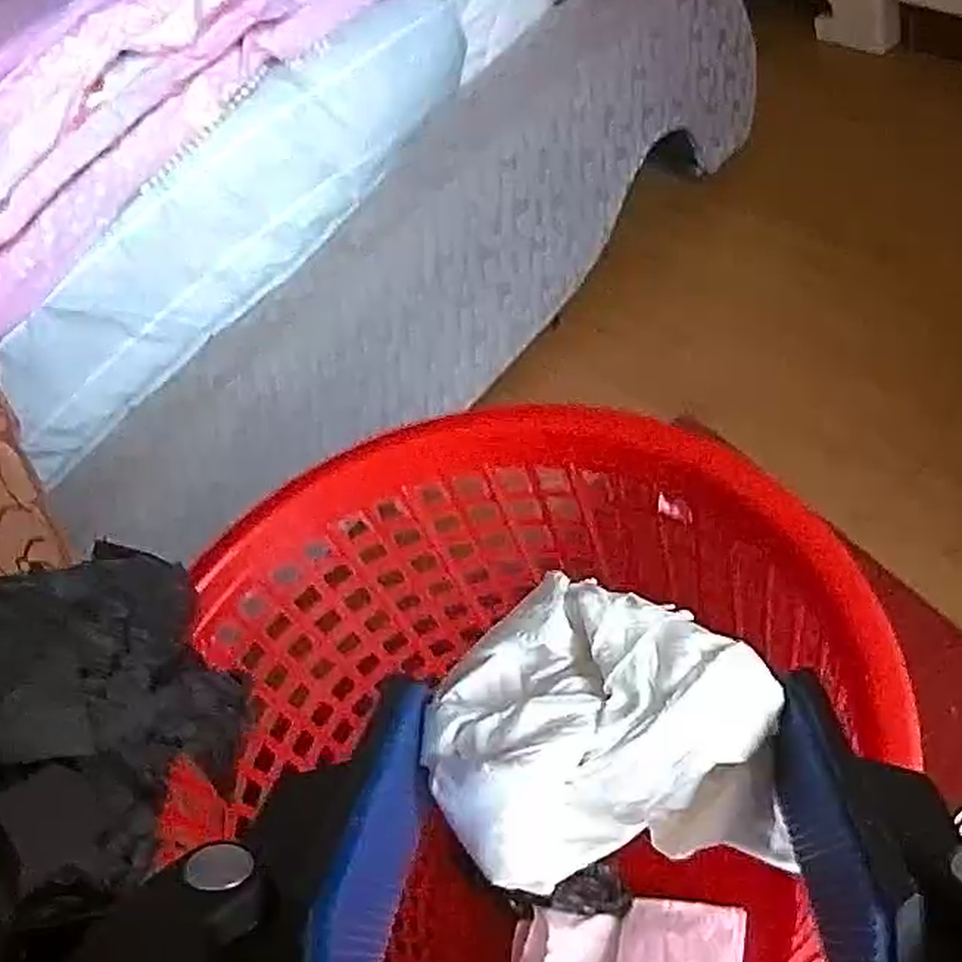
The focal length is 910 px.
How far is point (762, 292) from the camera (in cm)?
105.9
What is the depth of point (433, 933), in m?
0.317
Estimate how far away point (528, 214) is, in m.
0.966
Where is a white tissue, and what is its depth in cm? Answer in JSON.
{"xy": [598, 721], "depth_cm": 10.6}
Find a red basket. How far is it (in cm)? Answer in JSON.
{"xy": [410, 541], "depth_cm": 27.1}
